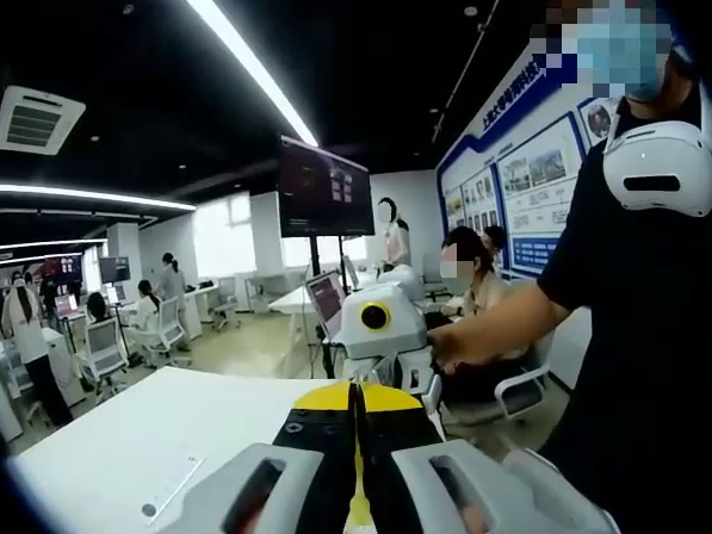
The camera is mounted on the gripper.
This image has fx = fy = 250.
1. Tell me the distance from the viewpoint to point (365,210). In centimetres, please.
Roughly 116.4 cm
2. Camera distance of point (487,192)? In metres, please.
Roughly 2.412 m
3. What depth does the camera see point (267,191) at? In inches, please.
Roughly 193.0 in
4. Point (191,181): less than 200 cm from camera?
No
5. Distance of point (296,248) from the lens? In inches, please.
Roughly 192.3 in
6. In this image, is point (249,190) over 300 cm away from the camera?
Yes
